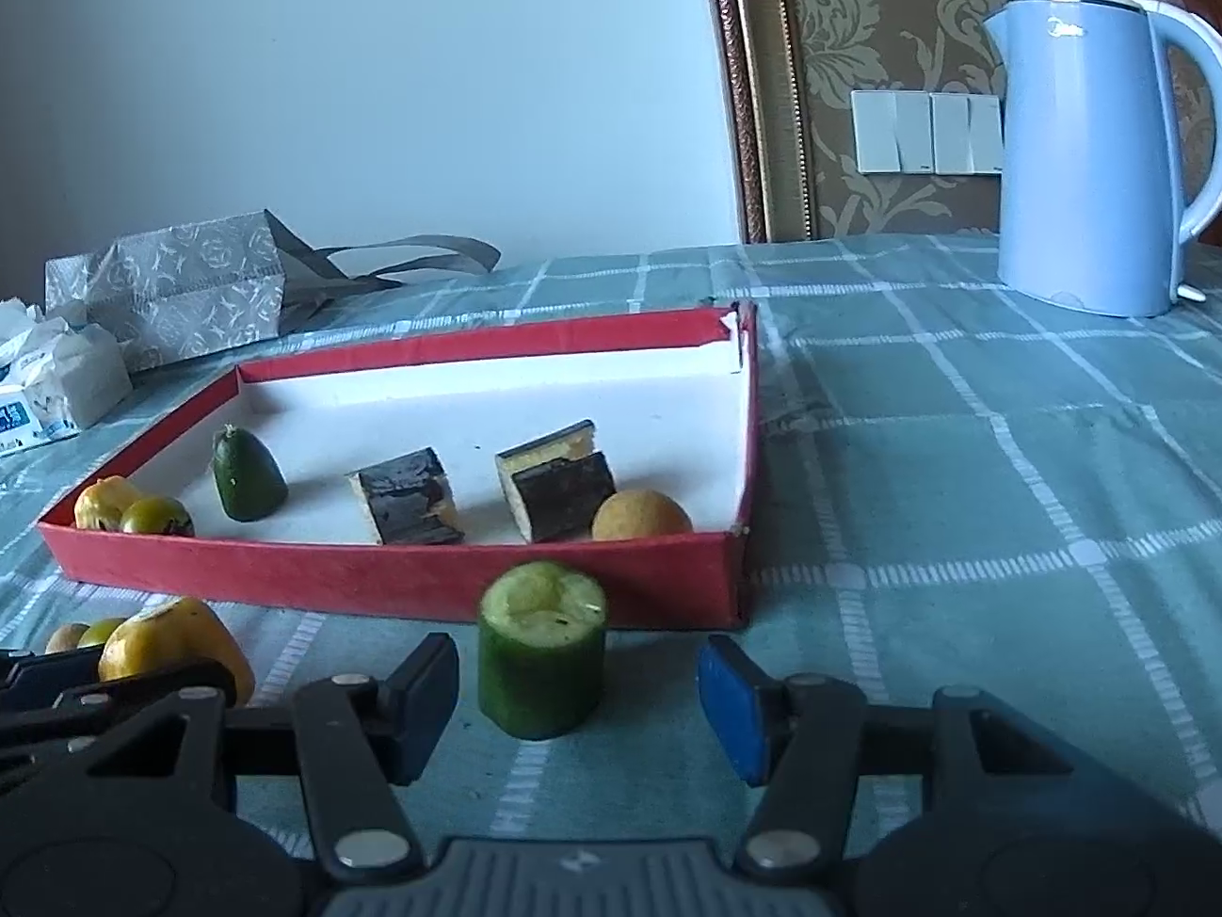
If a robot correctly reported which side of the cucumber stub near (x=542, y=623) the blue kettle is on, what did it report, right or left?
right
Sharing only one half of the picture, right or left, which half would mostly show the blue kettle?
right
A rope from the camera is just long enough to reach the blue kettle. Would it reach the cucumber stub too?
yes
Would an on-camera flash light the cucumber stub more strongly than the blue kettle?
yes
